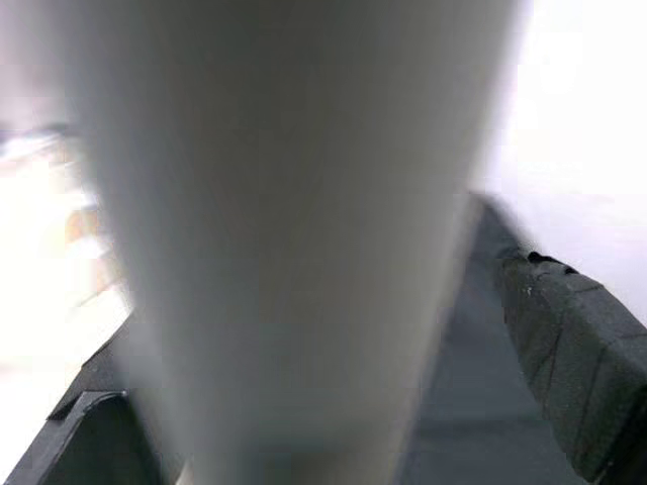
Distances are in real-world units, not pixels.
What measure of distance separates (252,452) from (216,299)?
3.0 centimetres

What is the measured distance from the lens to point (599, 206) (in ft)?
1.136

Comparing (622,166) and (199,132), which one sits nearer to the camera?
(199,132)

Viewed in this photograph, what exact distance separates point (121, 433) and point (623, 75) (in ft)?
1.318

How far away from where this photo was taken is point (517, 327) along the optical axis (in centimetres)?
8.7

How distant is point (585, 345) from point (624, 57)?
35.4 cm

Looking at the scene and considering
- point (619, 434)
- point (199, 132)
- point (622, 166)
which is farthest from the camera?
point (622, 166)

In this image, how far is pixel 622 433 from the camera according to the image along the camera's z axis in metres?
0.062

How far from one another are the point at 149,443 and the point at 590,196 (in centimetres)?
39.4

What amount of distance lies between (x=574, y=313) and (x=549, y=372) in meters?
0.014

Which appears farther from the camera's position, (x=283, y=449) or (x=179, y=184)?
(x=283, y=449)

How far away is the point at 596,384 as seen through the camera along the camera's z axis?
0.065 m

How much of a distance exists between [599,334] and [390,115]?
2.00 inches

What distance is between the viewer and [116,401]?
0.206 feet

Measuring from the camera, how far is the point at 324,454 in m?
0.068

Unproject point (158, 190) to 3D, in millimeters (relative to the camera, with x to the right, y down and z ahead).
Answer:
(-18, -5, 44)

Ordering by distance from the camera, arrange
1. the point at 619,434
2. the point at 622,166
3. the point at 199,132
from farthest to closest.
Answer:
the point at 622,166 → the point at 619,434 → the point at 199,132

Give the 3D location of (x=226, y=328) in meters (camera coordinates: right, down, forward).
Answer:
(-0.013, 0.012, 0.054)

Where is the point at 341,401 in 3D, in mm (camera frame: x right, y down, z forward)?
(3, 25, 62)

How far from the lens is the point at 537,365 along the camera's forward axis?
0.263 ft

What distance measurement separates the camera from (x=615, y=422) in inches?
2.44

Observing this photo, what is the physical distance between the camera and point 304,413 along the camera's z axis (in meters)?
0.062

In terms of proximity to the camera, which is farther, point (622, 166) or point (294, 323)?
point (622, 166)
